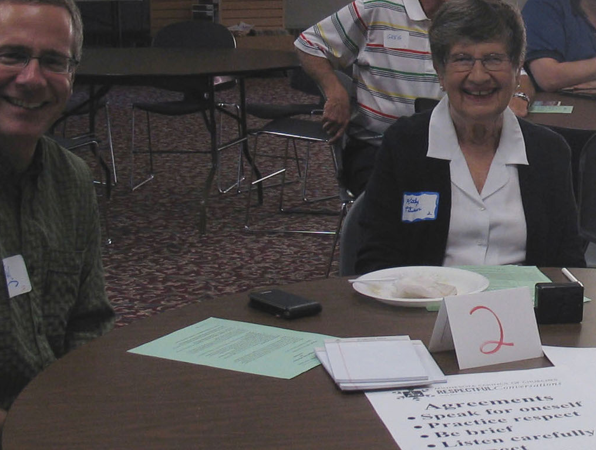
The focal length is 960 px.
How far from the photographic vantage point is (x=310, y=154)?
22.3ft

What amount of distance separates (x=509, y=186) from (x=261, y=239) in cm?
273

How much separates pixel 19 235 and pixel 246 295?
15.6 inches

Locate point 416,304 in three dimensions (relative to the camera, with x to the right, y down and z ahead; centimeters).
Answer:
(19, 13, 157)

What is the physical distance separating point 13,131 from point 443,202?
946 mm

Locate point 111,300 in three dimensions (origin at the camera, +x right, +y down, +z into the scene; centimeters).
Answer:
(-73, 30, 381)

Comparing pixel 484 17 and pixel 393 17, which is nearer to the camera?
pixel 484 17

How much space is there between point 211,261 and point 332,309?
9.28 feet

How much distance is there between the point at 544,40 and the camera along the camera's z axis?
3826mm

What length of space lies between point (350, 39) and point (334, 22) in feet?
0.30

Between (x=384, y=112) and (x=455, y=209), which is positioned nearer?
(x=455, y=209)

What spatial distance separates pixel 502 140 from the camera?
212 centimetres

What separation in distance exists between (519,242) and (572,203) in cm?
15

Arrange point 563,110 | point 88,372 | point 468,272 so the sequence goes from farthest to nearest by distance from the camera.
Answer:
point 563,110 > point 468,272 > point 88,372

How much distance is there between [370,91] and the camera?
373 cm

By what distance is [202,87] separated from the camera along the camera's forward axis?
457 cm

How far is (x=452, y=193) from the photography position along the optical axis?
2.08 metres

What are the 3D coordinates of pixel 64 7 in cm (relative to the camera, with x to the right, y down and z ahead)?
(-39, -36, 158)

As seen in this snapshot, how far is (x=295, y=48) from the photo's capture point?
4.05m

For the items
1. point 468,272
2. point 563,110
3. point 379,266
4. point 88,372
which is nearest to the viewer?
point 88,372

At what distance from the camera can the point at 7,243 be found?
1490 mm

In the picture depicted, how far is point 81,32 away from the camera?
171 centimetres

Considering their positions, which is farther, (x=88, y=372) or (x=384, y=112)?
(x=384, y=112)
